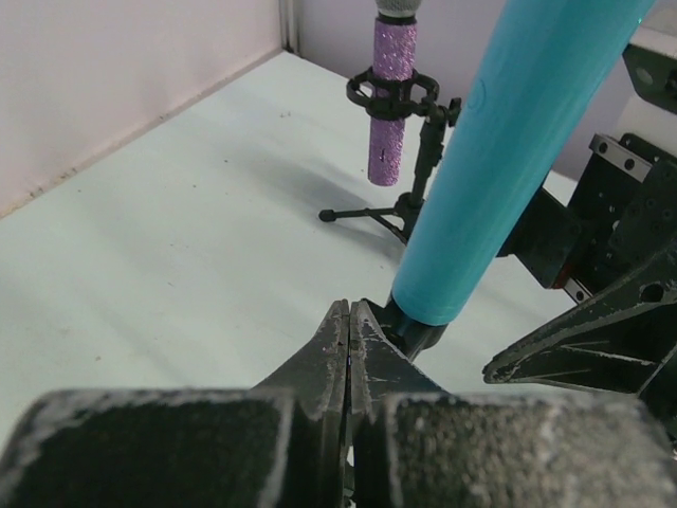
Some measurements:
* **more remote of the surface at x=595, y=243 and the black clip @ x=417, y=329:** The surface at x=595, y=243
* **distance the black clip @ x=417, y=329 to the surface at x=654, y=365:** 5 inches
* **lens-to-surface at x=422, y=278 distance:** 6 inches
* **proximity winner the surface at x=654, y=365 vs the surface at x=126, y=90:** The surface at x=654, y=365
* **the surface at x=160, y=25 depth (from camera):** 26 inches
